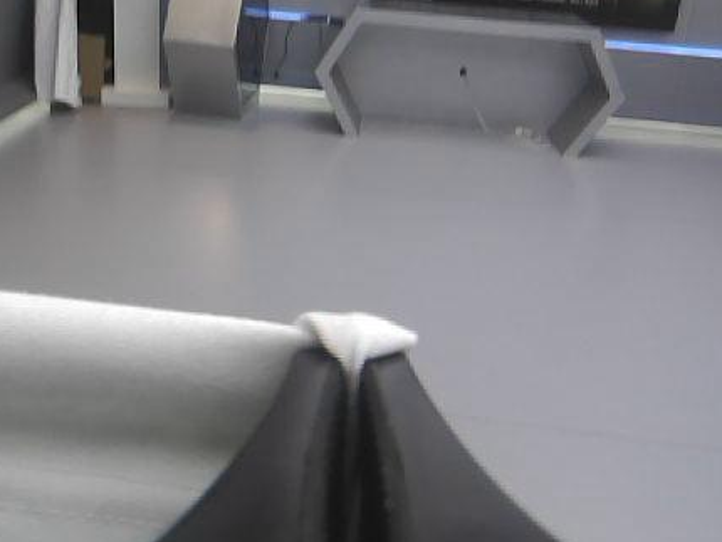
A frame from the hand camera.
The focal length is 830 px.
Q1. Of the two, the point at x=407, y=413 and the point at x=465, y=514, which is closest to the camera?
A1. Of the point at x=465, y=514 and the point at x=407, y=413, the one nearer the lens is the point at x=465, y=514.

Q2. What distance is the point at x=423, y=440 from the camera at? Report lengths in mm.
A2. The point at x=423, y=440 has a depth from the camera of 94 mm.

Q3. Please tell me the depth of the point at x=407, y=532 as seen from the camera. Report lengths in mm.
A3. From the viewpoint of this photo, the point at x=407, y=532 is 77 mm away.

